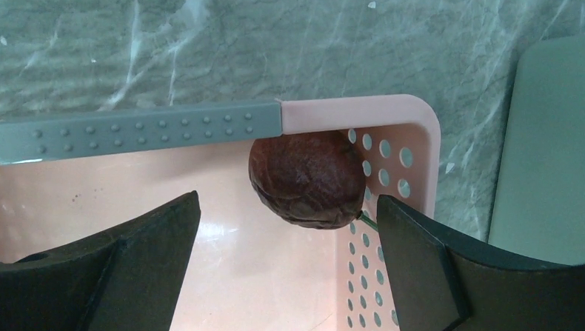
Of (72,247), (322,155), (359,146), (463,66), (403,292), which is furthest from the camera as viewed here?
(463,66)

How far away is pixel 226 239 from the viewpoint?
0.202 meters

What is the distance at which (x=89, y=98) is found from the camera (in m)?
0.160

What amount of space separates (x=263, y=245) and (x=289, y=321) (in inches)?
2.71

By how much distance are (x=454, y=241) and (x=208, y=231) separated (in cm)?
14.7

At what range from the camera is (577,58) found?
186 millimetres

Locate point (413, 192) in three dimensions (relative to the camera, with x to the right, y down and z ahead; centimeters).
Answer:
(5.3, 1.2, 14.0)

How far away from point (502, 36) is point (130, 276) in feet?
0.879

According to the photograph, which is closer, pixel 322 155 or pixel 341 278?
pixel 322 155

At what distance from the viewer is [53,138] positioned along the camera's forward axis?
0.290 feet

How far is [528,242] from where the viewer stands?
0.764 ft

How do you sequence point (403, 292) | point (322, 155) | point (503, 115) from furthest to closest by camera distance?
point (503, 115), point (322, 155), point (403, 292)

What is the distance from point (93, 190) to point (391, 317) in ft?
0.569

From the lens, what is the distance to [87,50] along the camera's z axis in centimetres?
15.4

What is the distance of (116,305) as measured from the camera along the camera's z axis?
8.4 cm

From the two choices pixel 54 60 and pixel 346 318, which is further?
pixel 346 318

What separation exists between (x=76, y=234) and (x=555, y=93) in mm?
299

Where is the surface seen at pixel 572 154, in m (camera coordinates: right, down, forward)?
(0.175, -0.007, 0.194)

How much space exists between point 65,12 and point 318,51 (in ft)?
0.413

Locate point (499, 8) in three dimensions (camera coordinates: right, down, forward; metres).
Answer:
(0.144, -0.110, 0.217)

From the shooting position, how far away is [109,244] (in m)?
0.086

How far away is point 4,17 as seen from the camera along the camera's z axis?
5.59 inches

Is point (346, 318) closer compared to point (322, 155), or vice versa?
point (322, 155)
